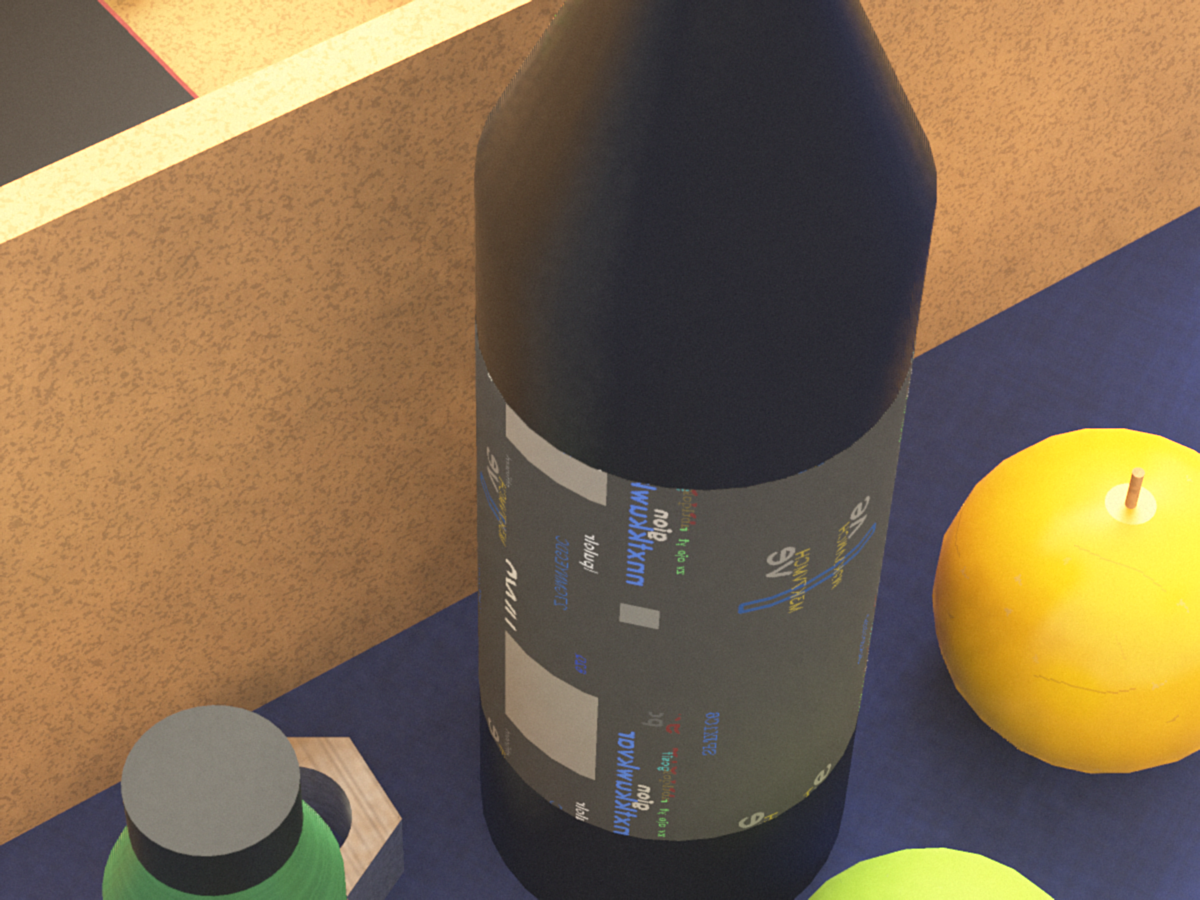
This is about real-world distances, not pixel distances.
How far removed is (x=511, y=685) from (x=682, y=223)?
0.14 meters

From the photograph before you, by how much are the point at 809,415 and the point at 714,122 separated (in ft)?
0.20

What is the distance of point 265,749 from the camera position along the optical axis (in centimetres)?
55.5

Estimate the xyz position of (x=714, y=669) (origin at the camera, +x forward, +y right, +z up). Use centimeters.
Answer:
(58.3, 2.0, -3.9)

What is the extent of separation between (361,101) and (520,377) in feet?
0.22

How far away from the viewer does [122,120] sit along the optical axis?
0.78m

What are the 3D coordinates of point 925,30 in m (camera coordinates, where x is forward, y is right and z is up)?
(0.665, 0.066, 0.085)

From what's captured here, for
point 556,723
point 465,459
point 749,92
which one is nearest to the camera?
point 749,92

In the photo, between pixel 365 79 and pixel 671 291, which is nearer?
pixel 671 291

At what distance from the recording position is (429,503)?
0.68m

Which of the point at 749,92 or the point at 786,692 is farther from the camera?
the point at 786,692

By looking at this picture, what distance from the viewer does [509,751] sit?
0.63 m

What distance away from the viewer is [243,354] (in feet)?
1.99

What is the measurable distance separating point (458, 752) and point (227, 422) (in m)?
0.11

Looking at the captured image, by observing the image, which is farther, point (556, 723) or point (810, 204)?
point (556, 723)

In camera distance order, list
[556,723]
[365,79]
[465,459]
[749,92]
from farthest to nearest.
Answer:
[465,459] → [556,723] → [365,79] → [749,92]

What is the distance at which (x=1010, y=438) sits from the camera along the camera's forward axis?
0.74 meters

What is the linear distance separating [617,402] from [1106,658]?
156 millimetres

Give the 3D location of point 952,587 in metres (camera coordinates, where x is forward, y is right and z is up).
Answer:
(0.662, 0.071, -0.028)

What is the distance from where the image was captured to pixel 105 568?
626 mm

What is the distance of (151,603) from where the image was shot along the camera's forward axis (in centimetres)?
64.3

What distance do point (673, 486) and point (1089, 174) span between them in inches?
9.36

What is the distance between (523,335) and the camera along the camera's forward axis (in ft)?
1.75
